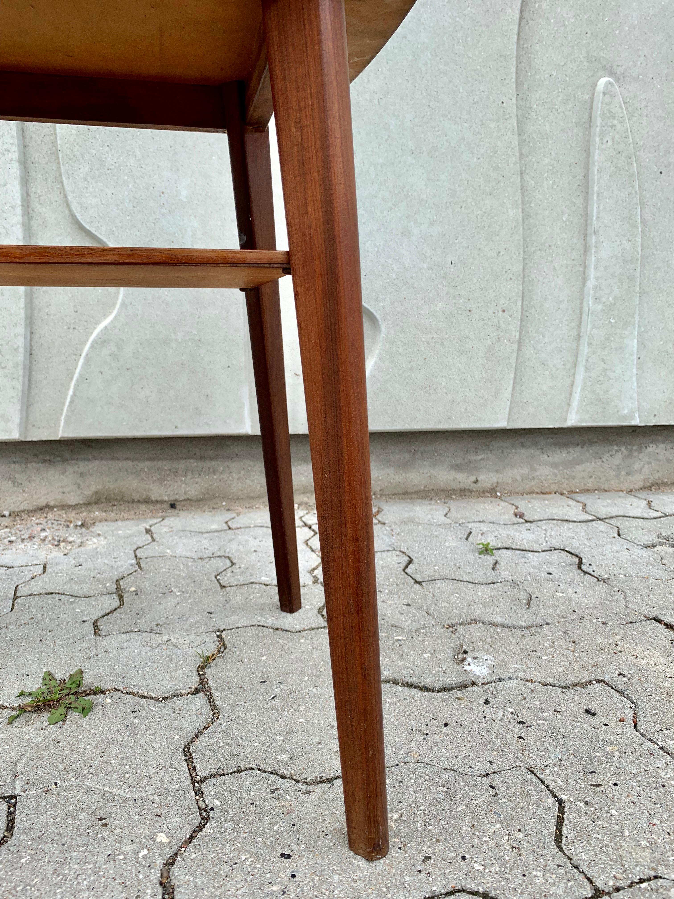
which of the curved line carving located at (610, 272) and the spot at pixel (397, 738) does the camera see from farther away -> The curved line carving located at (610, 272) sits farther back.
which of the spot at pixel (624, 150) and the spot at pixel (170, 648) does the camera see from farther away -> The spot at pixel (624, 150) sits farther back.
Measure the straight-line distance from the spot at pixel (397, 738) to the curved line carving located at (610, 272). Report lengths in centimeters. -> Roughly 93.8 cm in a straight line.
